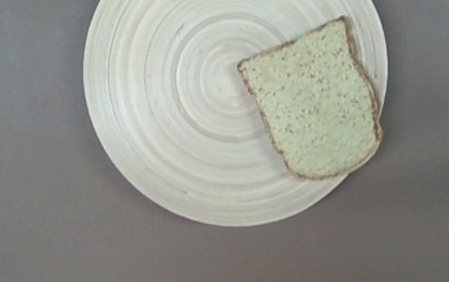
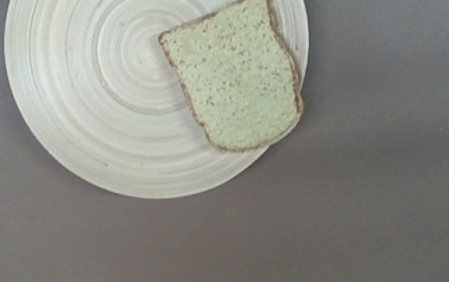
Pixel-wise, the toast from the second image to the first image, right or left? right
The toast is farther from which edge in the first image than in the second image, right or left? left
